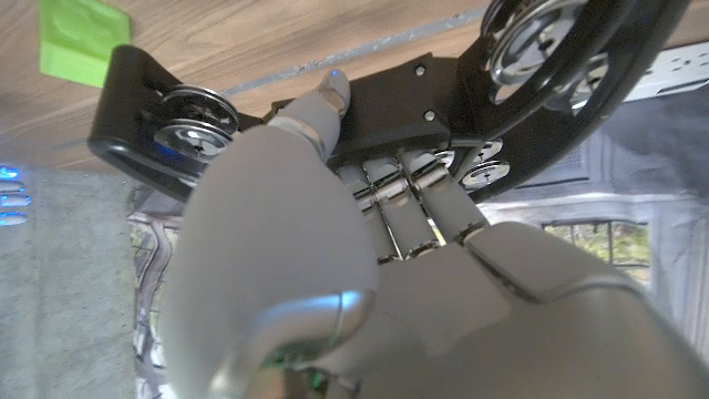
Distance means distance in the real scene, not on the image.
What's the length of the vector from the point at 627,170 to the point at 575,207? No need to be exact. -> 3 inches
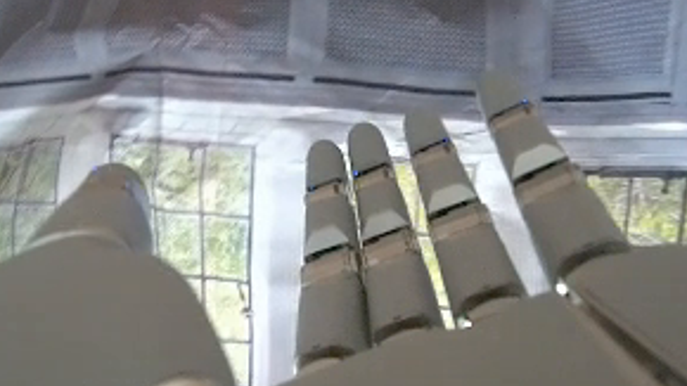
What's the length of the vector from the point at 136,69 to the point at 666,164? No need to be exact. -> 22 inches
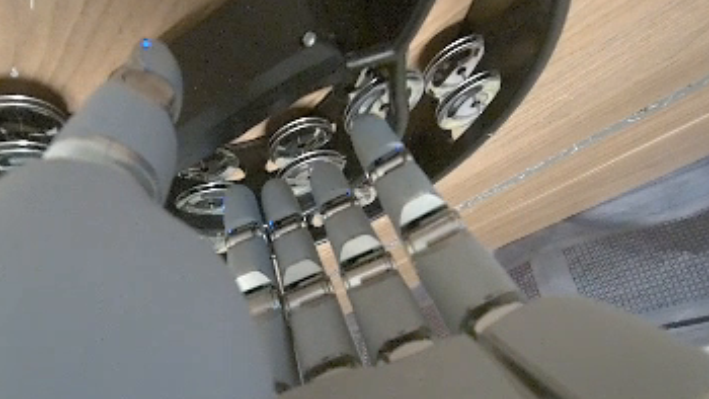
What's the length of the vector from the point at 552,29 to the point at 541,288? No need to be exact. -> 21 inches
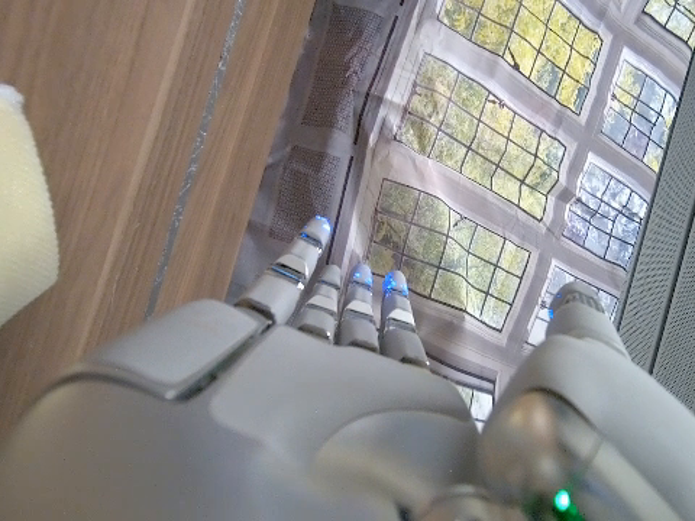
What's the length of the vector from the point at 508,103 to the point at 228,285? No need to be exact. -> 24 inches
